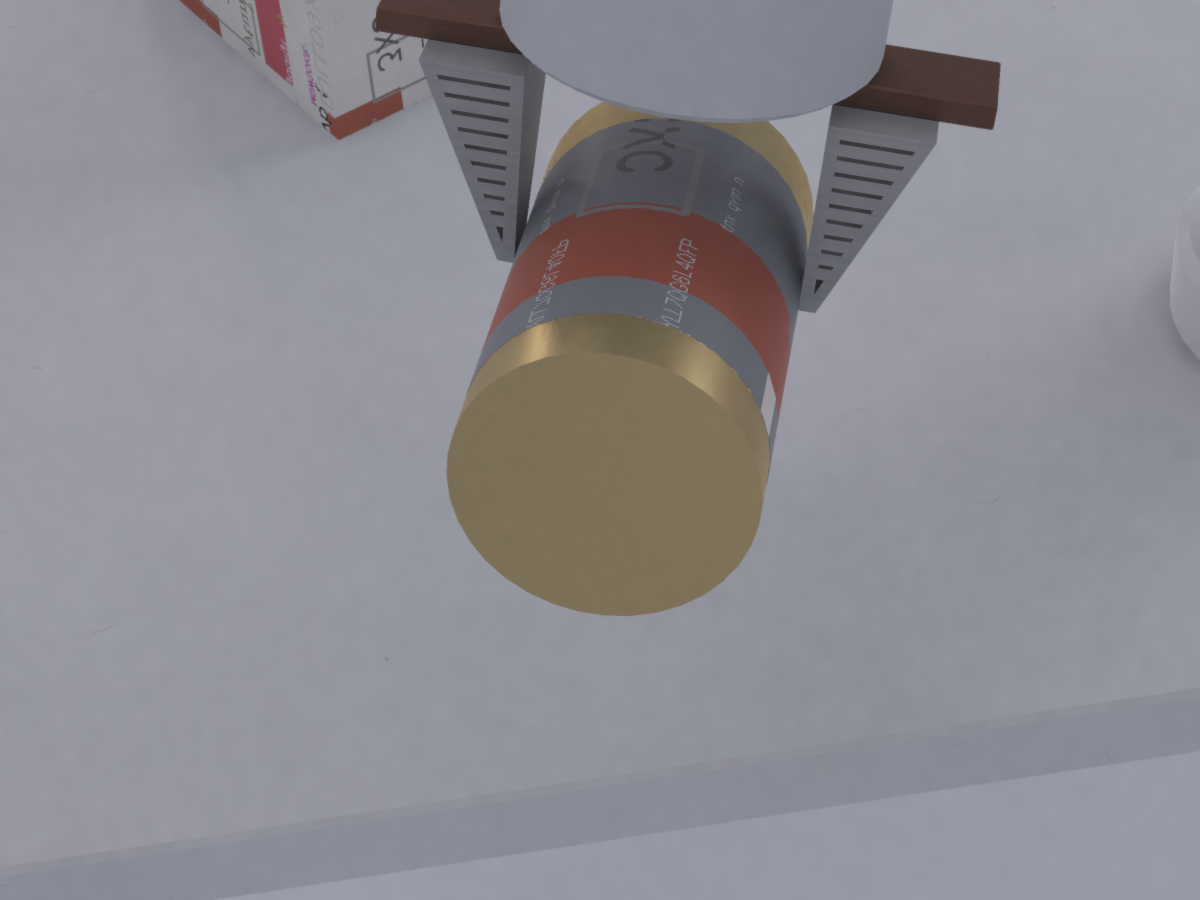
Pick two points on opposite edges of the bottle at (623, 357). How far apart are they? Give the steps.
Real span ≈ 6.3 cm
Endpoints: (488, 333), (784, 386)
Span in the image = √((784 - 488)² + (386 - 333)²) = 301 px
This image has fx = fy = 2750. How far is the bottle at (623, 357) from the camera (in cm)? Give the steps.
Distance from the camera = focal length · real span / span in the image = 2750 · 6.3 / 301 = 57.6 cm
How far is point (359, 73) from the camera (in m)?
1.03
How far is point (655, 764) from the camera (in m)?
0.82
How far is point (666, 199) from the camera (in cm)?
59.2
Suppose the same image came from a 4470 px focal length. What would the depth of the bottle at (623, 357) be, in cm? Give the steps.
Distance from the camera = focal length · real span / span in the image = 4470 · 6.3 / 301 = 93.6 cm
